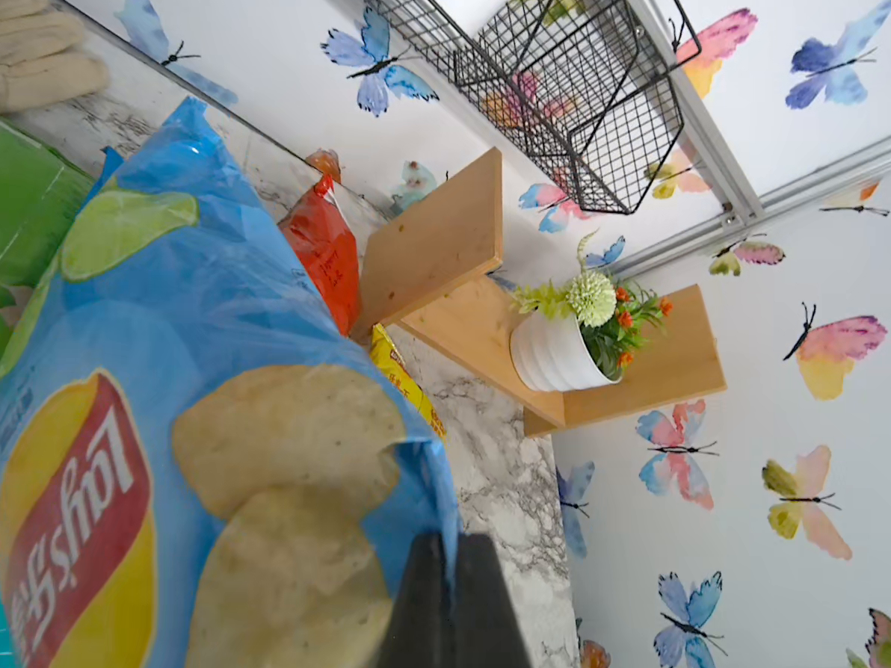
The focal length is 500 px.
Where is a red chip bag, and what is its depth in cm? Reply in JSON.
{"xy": [317, 231], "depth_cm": 46.5}
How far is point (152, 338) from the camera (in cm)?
13.1
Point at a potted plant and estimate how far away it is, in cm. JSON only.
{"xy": [576, 343], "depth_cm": 61.7}
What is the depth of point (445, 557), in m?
0.087
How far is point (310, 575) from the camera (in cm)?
9.0
